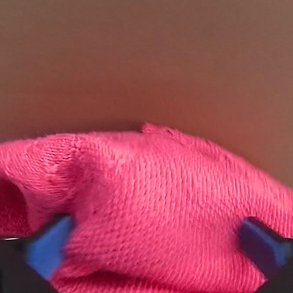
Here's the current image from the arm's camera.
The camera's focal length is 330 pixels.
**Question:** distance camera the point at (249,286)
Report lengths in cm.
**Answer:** Somewhere near 13.2 cm.

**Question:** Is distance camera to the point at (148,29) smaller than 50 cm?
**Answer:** yep

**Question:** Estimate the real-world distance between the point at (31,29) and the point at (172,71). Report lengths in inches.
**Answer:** 4.0 in or so.

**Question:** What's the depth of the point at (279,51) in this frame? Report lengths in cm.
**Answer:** 19.0 cm or so.

